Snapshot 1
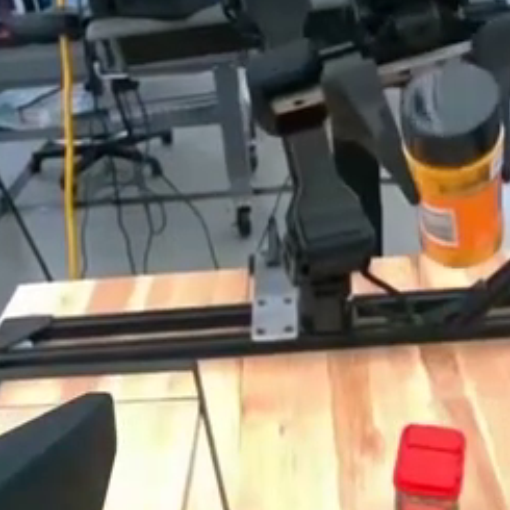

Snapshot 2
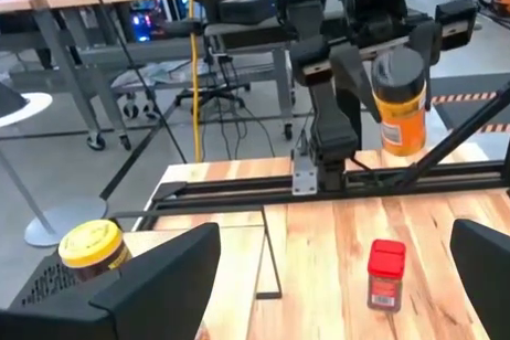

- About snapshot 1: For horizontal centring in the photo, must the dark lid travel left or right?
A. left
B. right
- A. left
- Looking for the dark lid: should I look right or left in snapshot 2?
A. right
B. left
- A. right
